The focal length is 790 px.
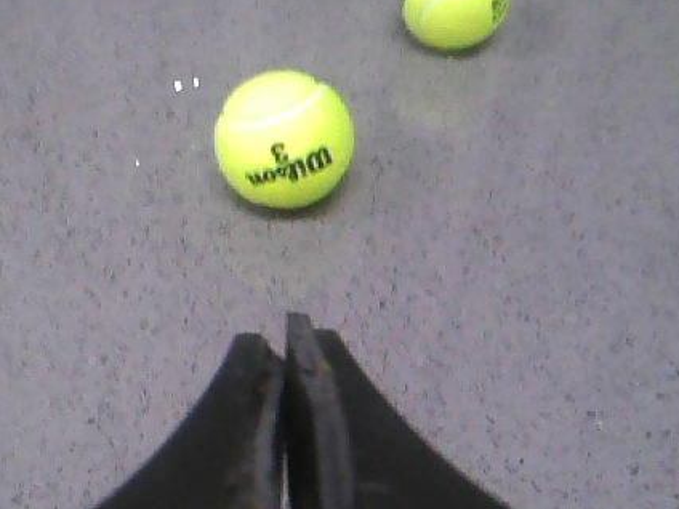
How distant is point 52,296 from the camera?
34.9 cm

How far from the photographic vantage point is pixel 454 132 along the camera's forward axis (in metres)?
0.452

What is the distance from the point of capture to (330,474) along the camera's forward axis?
0.076 metres

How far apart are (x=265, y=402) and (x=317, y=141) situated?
271mm

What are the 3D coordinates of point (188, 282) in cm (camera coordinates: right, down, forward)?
(-6.9, 1.3, 35.9)

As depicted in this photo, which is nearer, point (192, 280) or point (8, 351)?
point (8, 351)

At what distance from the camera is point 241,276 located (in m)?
0.364

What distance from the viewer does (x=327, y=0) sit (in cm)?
55.7

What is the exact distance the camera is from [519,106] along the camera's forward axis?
1.550ft

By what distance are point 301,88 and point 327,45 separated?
0.544 feet

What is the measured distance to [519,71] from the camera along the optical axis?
500 millimetres

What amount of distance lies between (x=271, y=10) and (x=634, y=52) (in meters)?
0.241

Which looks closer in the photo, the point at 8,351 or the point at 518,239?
the point at 8,351

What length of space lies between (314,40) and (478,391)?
0.920 feet

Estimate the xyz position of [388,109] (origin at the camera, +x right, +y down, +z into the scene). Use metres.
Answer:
(0.029, -0.085, 0.464)

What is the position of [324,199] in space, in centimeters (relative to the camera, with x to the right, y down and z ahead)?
(-0.8, -2.8, 40.4)

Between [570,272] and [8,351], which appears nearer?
[8,351]

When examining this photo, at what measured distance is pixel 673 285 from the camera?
377 mm

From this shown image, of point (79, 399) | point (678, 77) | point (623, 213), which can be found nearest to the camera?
point (79, 399)

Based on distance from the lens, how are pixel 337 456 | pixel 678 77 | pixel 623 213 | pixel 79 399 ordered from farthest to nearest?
1. pixel 678 77
2. pixel 623 213
3. pixel 79 399
4. pixel 337 456

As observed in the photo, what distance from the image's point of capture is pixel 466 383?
0.332m

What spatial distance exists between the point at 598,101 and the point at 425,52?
0.111 m

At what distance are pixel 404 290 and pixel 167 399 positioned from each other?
0.385 feet
